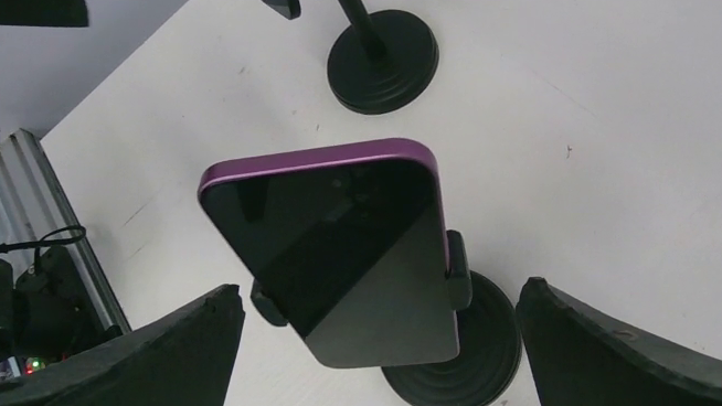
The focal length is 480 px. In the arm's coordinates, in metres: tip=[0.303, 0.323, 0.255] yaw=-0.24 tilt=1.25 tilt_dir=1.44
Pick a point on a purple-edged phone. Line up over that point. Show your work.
Purple-edged phone: at (325, 214)
Where the gripper would land: (416, 315)
Offset right in the image ≈ -0.010 m
Offset up in the image ≈ 0.018 m
Image right, in the arm's axes = (cos(yaw), sin(yaw)) = (cos(-0.24), sin(-0.24)) = (0.971, -0.238)
Image up, in the arm's axes = (-sin(yaw), cos(yaw)) = (0.238, 0.971)
Move = offset right × image right + offset up × image up = -0.010 × (0.971, -0.238) + 0.018 × (0.238, 0.971) = (-0.005, 0.020) m
New position = tip + move = (0.303, 0.323) + (-0.005, 0.020) = (0.298, 0.343) m
Distance to move = √((-0.005)² + 0.020²) = 0.021 m
Lined up before the move (within 0.02 m)? 0.021 ≥ 0.02, so no
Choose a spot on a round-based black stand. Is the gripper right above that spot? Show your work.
Round-based black stand: at (452, 387)
Where the gripper would land: (416, 315)
Offset right in the image ≈ -0.021 m, ignoring height (the point only appears right of the landing spot because of the viewpoint)
Offset up in the image ≈ -0.020 m
Image right, in the arm's axes = (cos(yaw), sin(yaw)) = (cos(-0.24), sin(-0.24)) = (0.971, -0.238)
Image up, in the arm's axes = (-sin(yaw), cos(yaw)) = (0.238, 0.971)
Move = offset right × image right + offset up × image up = -0.021 × (0.971, -0.238) + (-0.020) × (0.238, 0.971) = (-0.025, -0.014) m
New position = tip + move = (0.303, 0.323) + (-0.025, -0.014) = (0.278, 0.309) m
Distance to move = √((-0.025)² + (-0.014)²) = 0.029 m
Lined up (within 0.02 m)? 0.029 ≥ 0.02, so no
